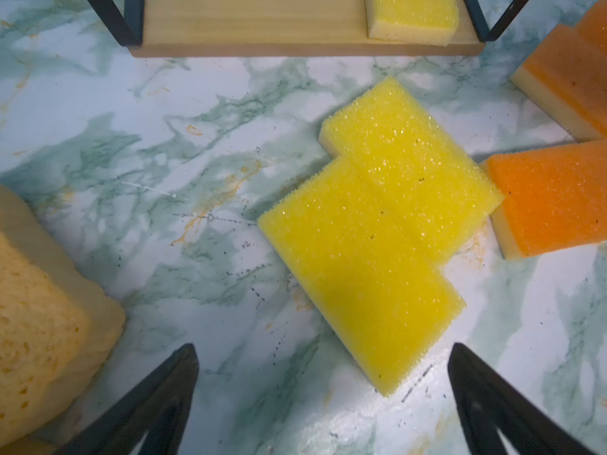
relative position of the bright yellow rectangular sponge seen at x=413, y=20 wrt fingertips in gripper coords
Right by 73 mm, up by 121 mm, forward by 177 mm.
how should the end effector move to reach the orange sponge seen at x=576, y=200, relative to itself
Right by 182 mm, up by 11 mm, forward by 102 mm.
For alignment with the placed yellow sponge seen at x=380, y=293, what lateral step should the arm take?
Right by 35 mm.
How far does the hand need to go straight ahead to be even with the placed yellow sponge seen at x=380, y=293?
51 mm.
